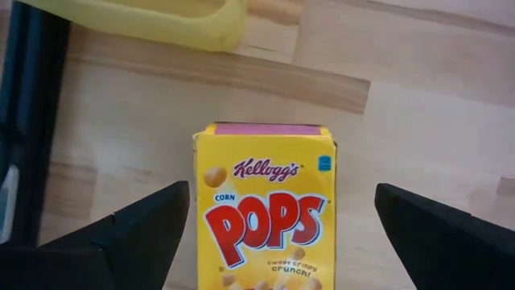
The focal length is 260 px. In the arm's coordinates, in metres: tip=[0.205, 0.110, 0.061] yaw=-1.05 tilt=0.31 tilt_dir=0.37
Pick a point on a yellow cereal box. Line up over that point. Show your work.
Yellow cereal box: at (264, 217)
Going straight down, the gripper lands at: (277, 182)
Gap right in the picture ~ -0.006 m
Gap up in the picture ~ -0.017 m
Picture right, in the arm's axes = (cos(yaw), sin(yaw)) = (cos(-1.05), sin(-1.05)) = (0.498, -0.867)
Picture up, in the arm's axes = (-sin(yaw), cos(yaw)) = (0.867, 0.498)
Move = gap right * picture right + gap up * picture up = -0.006 * (0.498, -0.867) + (-0.017) * (0.867, 0.498) = (-0.018, -0.003) m
Goal = tip + move = (0.205, 0.110) + (-0.018, -0.003) = (0.187, 0.107) m
Length of the move = sqrt((-0.018)**2 + (-0.003)**2) = 0.018 m
Lined up before moving (within 0.02 m)? 0.018 < 0.02, so yes
